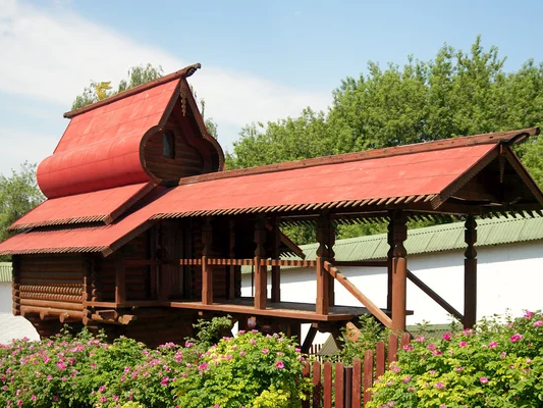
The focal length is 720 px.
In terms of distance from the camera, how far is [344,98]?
42.5 meters

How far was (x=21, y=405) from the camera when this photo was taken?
32.7ft

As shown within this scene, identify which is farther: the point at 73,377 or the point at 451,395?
the point at 73,377

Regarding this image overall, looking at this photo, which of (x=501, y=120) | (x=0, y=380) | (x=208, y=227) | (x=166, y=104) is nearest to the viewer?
(x=0, y=380)

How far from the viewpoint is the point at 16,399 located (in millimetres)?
10040

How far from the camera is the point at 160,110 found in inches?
646

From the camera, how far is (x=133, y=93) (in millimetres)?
18236

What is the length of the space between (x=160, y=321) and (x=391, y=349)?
9.30 metres

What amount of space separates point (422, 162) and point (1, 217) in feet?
136

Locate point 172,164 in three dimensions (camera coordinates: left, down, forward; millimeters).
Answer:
(2307, -916, 16903)

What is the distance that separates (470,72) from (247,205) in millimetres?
31690

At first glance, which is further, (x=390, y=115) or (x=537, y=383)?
(x=390, y=115)

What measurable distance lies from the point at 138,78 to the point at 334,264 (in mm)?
32521

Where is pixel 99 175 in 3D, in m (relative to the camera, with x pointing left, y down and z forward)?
(4.11, -0.67, 17.31)

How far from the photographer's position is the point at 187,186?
15.4m

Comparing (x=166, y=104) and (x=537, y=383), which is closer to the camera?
(x=537, y=383)

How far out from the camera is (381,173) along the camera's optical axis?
10.9 meters

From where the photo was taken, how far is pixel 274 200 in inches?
455

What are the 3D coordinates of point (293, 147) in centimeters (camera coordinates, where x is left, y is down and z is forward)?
(-128, -323, 4127)

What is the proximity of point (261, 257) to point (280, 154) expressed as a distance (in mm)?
29513

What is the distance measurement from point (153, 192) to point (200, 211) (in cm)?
367

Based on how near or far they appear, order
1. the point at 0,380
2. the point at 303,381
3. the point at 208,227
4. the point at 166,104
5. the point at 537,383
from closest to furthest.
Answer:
the point at 537,383
the point at 303,381
the point at 0,380
the point at 208,227
the point at 166,104

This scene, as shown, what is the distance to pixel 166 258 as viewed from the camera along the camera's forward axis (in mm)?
14962
